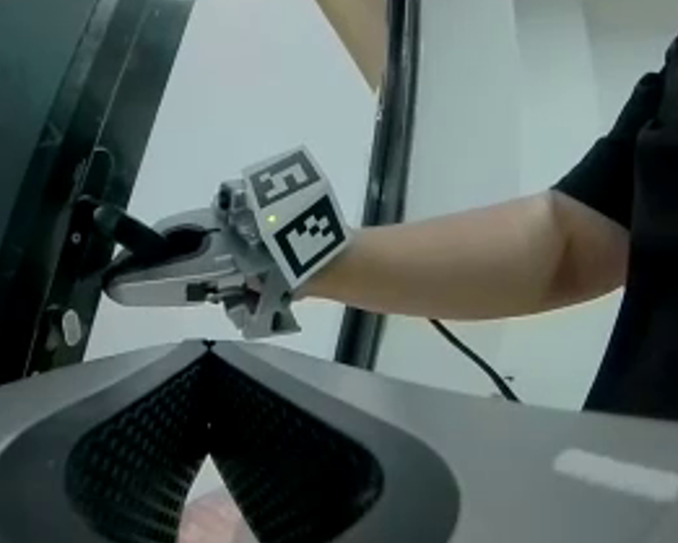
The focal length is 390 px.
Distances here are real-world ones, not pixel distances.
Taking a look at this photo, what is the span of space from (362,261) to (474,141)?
0.82 meters

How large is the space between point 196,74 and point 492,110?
86.7cm

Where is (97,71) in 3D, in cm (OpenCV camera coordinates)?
(-16.5, -13.7, 21.3)

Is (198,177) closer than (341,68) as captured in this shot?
Yes

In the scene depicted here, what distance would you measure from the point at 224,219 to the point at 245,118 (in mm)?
267

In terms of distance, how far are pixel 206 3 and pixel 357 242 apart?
344 mm

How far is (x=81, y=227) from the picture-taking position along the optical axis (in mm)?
247

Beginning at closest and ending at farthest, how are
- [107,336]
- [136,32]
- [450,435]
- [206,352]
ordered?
[450,435] < [206,352] < [136,32] < [107,336]

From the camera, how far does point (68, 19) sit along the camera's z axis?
0.17 metres

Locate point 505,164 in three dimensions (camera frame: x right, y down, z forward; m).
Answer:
(0.434, -0.250, 1.009)

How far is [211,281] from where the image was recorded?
0.29 metres

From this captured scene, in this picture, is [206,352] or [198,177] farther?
[198,177]

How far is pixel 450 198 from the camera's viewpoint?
1034 millimetres

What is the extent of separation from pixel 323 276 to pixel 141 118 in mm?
209

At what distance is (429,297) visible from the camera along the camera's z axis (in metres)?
0.36

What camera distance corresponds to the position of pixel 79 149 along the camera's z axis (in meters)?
0.22

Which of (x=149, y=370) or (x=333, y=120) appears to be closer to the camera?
(x=149, y=370)

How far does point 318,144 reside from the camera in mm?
730

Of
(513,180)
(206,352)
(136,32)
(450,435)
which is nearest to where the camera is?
(450,435)

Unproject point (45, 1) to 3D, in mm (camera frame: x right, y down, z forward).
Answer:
(-169, -159, 151)

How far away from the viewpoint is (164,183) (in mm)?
398

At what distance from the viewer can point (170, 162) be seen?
0.40 meters

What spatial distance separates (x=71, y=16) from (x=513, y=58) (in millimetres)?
1146
